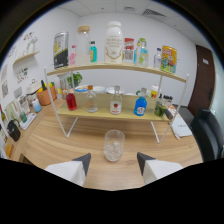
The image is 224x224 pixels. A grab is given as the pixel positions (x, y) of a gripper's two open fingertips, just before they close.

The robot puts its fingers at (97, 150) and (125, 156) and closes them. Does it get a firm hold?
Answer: No

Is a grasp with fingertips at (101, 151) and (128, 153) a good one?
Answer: No

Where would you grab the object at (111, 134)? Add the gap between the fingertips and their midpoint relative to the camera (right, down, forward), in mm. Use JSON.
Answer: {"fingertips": [[101, 141], [127, 143]], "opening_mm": 82, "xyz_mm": [8, 98, 272]}

